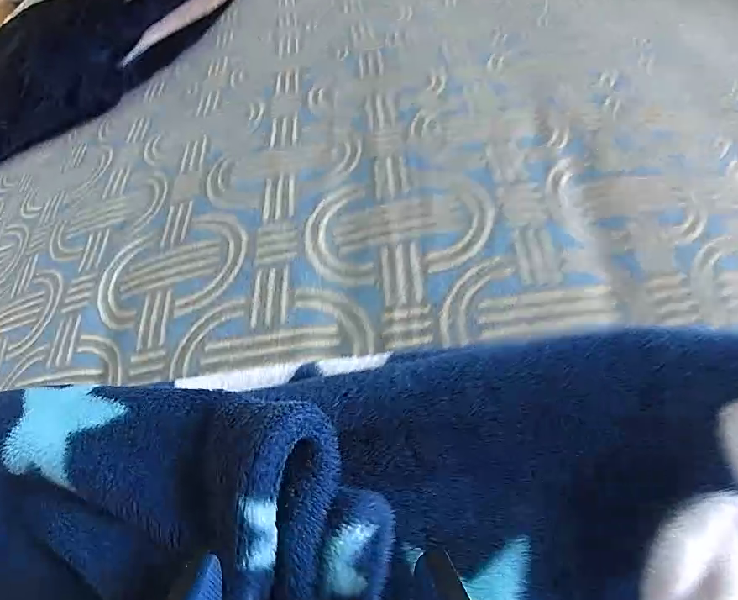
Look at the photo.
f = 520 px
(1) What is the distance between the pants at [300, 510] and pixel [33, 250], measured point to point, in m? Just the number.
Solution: 0.284
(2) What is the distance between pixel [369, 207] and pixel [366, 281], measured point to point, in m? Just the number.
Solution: 0.046
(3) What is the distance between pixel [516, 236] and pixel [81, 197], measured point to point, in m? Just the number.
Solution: 0.274
